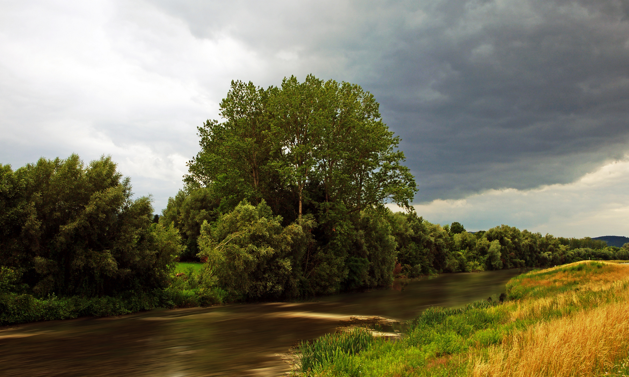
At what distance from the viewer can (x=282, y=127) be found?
44344 millimetres

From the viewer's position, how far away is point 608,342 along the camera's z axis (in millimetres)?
9625

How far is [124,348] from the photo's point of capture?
17.2 meters

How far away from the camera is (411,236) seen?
7906 cm

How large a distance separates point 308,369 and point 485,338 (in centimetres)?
635

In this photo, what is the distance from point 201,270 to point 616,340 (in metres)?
32.6

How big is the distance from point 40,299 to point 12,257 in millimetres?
3334

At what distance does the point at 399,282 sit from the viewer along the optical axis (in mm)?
63750

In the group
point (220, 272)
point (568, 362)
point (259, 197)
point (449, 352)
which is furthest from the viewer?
point (259, 197)

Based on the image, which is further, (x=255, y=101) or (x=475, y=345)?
(x=255, y=101)

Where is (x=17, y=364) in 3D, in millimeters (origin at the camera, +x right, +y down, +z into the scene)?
(-12157, 7197, 14555)

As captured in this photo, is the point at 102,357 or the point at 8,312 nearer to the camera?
the point at 102,357

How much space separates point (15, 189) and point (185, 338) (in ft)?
52.1

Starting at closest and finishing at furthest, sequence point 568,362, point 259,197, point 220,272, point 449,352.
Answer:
point 568,362
point 449,352
point 220,272
point 259,197

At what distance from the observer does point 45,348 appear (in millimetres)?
17078

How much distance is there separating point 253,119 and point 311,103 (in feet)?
25.5

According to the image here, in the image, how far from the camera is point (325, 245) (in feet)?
151

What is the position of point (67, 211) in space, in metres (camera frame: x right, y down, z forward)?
(-17.80, 1.65, 25.62)

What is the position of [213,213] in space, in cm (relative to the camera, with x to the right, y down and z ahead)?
(-1737, 437, 6131)

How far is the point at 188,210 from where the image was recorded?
6381cm

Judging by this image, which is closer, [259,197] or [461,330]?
[461,330]

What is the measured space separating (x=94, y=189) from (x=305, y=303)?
21.5 metres

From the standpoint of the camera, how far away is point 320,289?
43.9 metres
